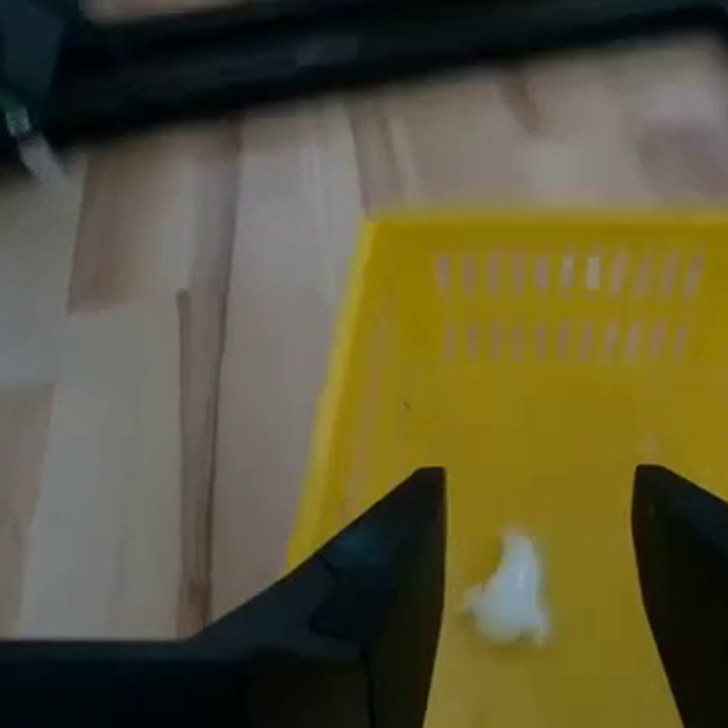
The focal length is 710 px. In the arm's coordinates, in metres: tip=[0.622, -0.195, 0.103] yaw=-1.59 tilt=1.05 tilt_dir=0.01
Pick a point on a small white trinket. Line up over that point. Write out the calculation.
Small white trinket: at (513, 593)
Going straight down, the gripper lands at: (530, 668)
Gap right in the image ≈ -0.003 m
Gap up in the image ≈ 0.018 m
Image right, in the arm's axes = (cos(yaw), sin(yaw)) = (cos(-1.59), sin(-1.59)) = (-0.019, -1.000)
Image up, in the arm's axes = (-sin(yaw), cos(yaw)) = (1.000, -0.019)
Move = gap right · image right + gap up · image up = -0.003 · (-0.019, -1.000) + 0.018 · (1.000, -0.019) = (0.018, 0.003) m
New position = tip + move = (0.622, -0.195) + (0.018, 0.003) = (0.640, -0.192) m
Distance to move = √(0.018² + 0.003²) = 0.018 m
Lined up to begin with (within 0.02 m)? 0.018 < 0.02, so yes
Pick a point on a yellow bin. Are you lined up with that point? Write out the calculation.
Yellow bin: at (583, 352)
Going straight down, the gripper lands at: (530, 668)
Gap right in the image ≈ 0.020 m
Gap up in the image ≈ 0.088 m
Image right, in the arm's axes = (cos(yaw), sin(yaw)) = (cos(-1.59), sin(-1.59)) = (-0.019, -1.000)
Image up, in the arm's axes = (-sin(yaw), cos(yaw)) = (1.000, -0.019)
Move = gap right · image right + gap up · image up = 0.020 · (-0.019, -1.000) + 0.088 · (1.000, -0.019) = (0.088, -0.022) m
New position = tip + move = (0.622, -0.195) + (0.088, -0.022) = (0.710, -0.217) m
Distance to move = √(0.088² + (-0.022)²) = 0.091 m
Lined up (within 0.02 m)? 0.091 ≥ 0.02, so no
